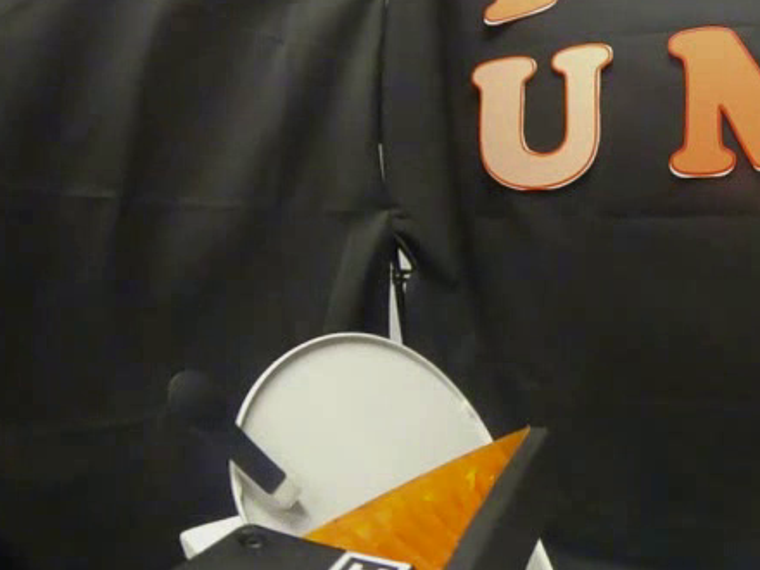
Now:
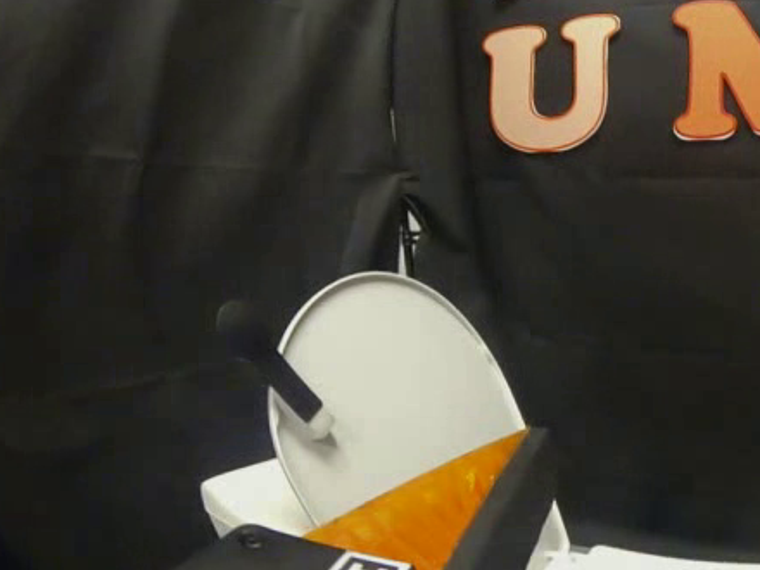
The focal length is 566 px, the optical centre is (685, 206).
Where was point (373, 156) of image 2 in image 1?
[361, 192]
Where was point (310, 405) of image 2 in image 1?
[272, 476]
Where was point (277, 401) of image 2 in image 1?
[238, 473]
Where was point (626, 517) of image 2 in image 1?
[619, 569]
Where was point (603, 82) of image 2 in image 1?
[596, 115]
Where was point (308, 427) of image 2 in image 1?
[272, 497]
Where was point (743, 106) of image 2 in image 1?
[743, 140]
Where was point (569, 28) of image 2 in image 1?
[559, 59]
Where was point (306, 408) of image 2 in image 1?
[269, 480]
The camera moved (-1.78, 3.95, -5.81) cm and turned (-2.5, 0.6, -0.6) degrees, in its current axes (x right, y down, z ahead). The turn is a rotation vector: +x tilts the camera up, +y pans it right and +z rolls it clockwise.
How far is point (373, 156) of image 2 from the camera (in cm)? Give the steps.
Match in image 1: (361, 192)
Lens distortion: too large to triangulate
Depth by eye ≈ 125.9 cm
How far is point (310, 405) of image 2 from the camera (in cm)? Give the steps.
Match in image 1: (272, 476)
Lens distortion: too large to triangulate
Depth by eye ≈ 37.3 cm
